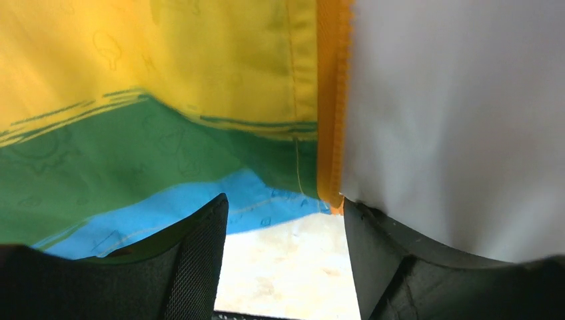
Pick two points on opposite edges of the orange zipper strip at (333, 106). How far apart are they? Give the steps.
True size ≈ 1.5 cm
Opposite edges: (317, 106), (346, 106)
Size in the image = 346 − 317 = 29 px
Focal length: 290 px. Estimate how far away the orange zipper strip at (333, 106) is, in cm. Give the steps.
Distance from the camera = focal length × true size ÷ size in the image = 290 × 1.5 ÷ 29 = 15.0 cm
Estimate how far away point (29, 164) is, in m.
0.136
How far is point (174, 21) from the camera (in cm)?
11.3
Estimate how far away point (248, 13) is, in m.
0.115
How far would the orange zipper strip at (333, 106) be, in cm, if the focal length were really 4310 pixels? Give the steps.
Distance from the camera = focal length × true size ÷ size in the image = 4310 × 1.5 ÷ 29 = 222.9 cm
